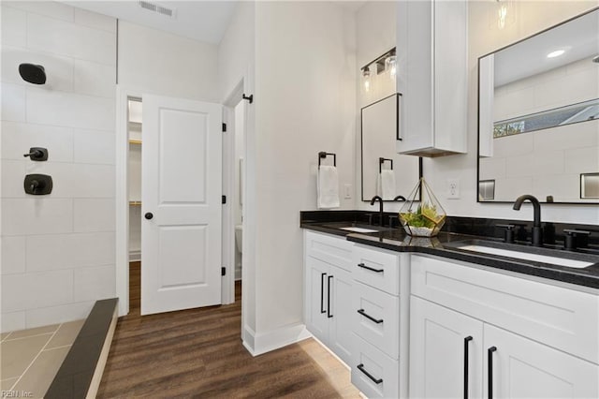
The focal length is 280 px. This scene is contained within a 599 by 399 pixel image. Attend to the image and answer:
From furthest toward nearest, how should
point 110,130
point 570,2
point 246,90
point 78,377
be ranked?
point 110,130, point 246,90, point 78,377, point 570,2

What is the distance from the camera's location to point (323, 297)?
1890mm

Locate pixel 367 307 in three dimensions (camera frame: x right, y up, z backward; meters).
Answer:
(0.34, -0.53, -1.39)

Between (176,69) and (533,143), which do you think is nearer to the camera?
(533,143)

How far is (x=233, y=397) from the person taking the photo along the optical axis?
154 centimetres

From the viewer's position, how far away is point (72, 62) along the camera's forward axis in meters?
2.48

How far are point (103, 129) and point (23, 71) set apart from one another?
637 mm

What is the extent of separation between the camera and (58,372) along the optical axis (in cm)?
153

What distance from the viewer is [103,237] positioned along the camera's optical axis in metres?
2.59

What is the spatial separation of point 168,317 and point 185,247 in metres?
0.65

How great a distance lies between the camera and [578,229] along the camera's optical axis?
3.89ft

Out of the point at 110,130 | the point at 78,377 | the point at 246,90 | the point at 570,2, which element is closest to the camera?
the point at 570,2

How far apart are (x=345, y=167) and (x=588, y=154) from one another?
4.90 feet

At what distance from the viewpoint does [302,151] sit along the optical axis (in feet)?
7.15

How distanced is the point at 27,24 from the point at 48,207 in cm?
153

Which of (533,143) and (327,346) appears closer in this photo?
(533,143)

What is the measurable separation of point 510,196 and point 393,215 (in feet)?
2.49

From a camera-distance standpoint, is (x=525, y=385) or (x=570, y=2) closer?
(x=525, y=385)

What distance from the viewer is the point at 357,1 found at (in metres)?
2.35

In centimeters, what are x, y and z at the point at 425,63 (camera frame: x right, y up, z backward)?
(68, 73, -151)

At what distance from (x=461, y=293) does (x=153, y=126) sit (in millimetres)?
2778

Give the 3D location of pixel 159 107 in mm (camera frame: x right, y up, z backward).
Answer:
(-1345, 886, -2697)

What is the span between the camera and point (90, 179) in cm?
253
